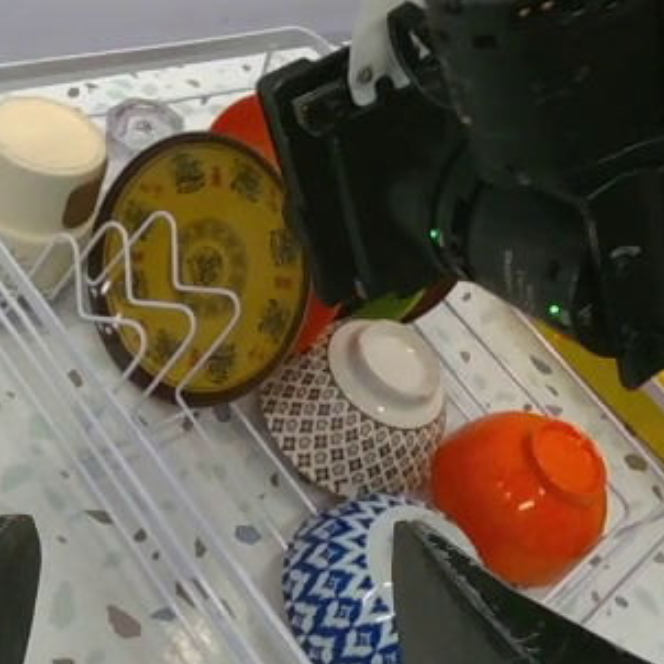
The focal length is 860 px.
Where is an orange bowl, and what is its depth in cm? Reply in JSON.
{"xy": [517, 476], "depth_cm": 48.2}
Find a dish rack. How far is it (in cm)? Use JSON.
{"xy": [205, 506], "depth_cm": 48.0}
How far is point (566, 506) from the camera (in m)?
0.476
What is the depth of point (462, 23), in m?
0.198
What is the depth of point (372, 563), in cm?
41.4
